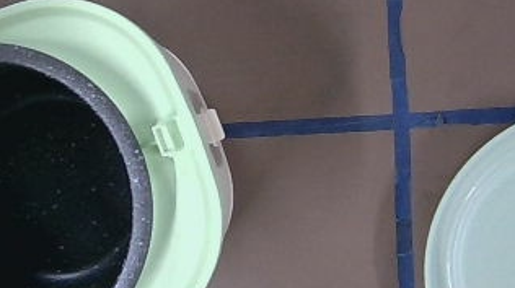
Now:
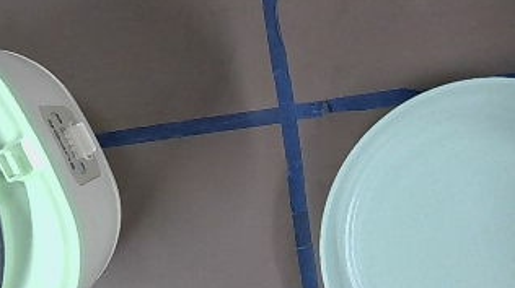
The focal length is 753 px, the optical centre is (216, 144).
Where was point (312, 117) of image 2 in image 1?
[425, 127]
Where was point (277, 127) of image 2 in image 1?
[390, 134]
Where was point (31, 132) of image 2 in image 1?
[186, 110]
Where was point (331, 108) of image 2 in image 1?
[446, 119]
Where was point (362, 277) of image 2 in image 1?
out of view
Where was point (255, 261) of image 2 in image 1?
[354, 263]
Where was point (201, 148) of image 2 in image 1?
[312, 148]
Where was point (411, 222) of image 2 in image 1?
out of view
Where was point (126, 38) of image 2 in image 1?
[249, 33]
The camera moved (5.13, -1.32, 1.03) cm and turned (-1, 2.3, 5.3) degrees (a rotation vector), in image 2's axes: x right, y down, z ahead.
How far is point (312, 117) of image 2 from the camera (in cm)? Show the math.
Same point in image 1: (425, 127)
Lens distortion: small
With the camera's turn undone = (425, 127) rotated by (1, -2.3, -5.3) degrees = (390, 96)
Shift in x = 390 - 312 = 78 px
Pixels from centre = 390 - 216 = 174 px
Depth = (focal length * move right - pixels from centre * move ahead) / shift = (753 * 5.13 - 174 * 1.03) / 78 = (3862.89 - 179.22) / 78 = 3683.67 / 78 = 47.2 cm
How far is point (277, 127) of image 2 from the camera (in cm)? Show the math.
Same point in image 1: (390, 134)
Lens distortion: small
With the camera's turn undone = (390, 134) rotated by (1, -2.3, -5.3) degrees = (356, 106)
Shift in x = 356 - 277 = 79 px
Pixels from centre = 356 - 216 = 140 px
Depth = (focal length * move right - pixels from centre * move ahead) / shift = (753 * 5.13 - 140 * 1.03) / 79 = (3862.89 - 144.2) / 79 = 3718.69 / 79 = 47.1 cm
